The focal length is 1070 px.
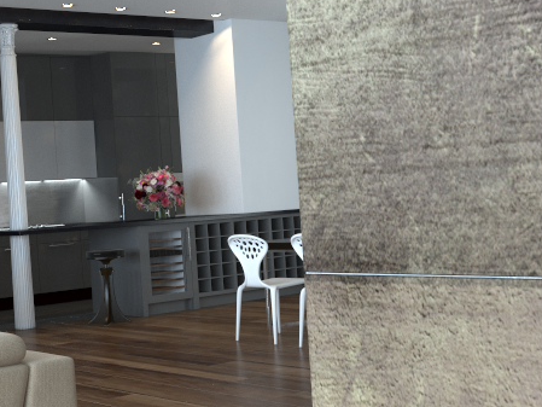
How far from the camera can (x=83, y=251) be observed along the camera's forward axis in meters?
12.6

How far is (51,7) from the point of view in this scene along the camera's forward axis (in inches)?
388

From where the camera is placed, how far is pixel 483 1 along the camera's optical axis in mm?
1479

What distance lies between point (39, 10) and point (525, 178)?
914 cm

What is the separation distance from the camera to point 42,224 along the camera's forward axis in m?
12.7

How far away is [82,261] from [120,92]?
7.03 ft

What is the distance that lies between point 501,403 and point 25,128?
1161 centimetres

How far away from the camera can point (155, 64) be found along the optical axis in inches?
529

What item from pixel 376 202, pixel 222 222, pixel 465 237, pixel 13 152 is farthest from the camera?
pixel 222 222

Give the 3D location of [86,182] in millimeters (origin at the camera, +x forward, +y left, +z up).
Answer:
(13489, 2351, 261)

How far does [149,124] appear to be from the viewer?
13322 mm

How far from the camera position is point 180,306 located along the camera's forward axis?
1085 cm

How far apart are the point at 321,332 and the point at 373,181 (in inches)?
10.6

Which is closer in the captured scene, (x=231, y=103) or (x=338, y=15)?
(x=338, y=15)

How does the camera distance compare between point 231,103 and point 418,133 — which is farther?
point 231,103

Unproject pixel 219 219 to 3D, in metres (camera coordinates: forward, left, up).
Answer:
(11.09, 0.54, -0.16)

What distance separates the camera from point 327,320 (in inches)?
67.8

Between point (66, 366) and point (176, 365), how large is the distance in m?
3.52

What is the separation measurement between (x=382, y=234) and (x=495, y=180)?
216mm

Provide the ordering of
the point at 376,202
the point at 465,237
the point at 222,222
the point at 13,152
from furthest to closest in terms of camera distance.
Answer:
the point at 222,222 > the point at 13,152 > the point at 376,202 > the point at 465,237

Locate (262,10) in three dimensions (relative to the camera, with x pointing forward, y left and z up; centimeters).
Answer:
(1097, 9, 197)

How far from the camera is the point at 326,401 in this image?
5.69 ft
